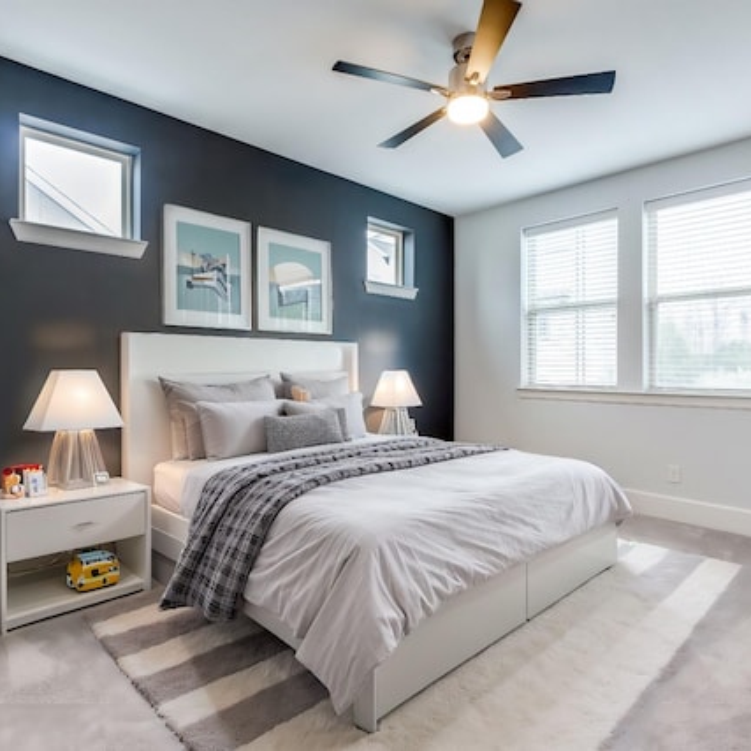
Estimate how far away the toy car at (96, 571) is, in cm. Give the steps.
Edges: (65, 571), (120, 571)
True span ≈ 25.6 cm
Apparent span = 120 − 65 = 55 px
Focal length ≈ 530 px
Distance from the camera = focal length × true span / apparent span = 530 × 25.6 / 55 = 246.7 cm
